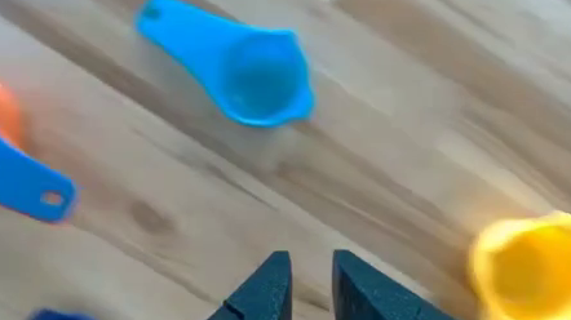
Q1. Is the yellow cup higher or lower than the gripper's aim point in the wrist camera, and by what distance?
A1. down by 101 mm

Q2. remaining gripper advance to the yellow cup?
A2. 165 mm

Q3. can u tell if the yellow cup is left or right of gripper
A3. right

